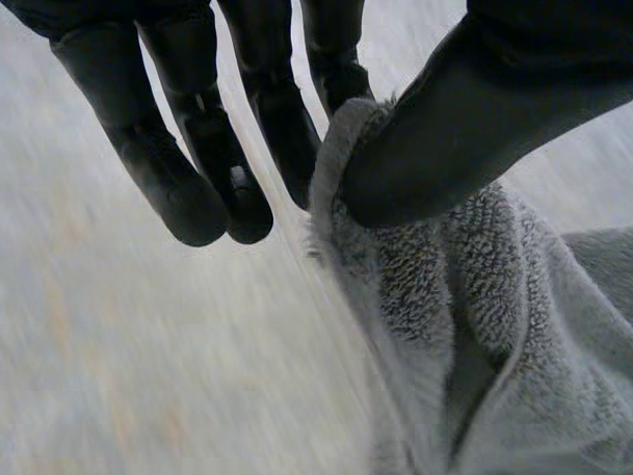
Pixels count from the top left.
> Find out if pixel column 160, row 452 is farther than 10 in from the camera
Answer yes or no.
yes
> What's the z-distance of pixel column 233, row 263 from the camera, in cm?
61.1 cm
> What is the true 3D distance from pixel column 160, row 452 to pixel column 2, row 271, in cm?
32.6 cm
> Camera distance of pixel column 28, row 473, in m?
0.462 m
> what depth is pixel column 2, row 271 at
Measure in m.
0.549 m
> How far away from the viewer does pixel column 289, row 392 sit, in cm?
54.9 cm
